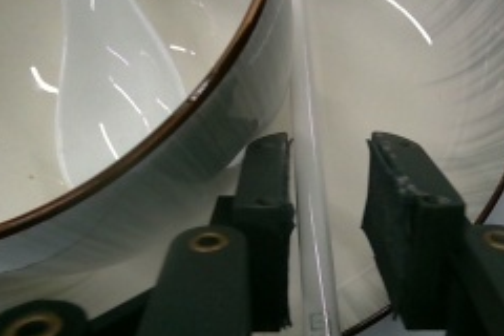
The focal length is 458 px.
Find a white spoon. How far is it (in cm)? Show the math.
Location: (101, 72)
Endpoints: (62, 63), (171, 60)
Span in pixels = sqrt((171 - 62)^2 + (63 - 60)^2) = 109 px
Physical span: about 3.2 cm
Distance = focal length * physical span / span in pixels = 458 * 3.2 / 109 = 13.4 cm
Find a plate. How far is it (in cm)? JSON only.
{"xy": [448, 72], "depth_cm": 13.9}
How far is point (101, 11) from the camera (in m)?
0.126
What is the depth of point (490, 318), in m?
0.063
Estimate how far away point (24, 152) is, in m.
0.136
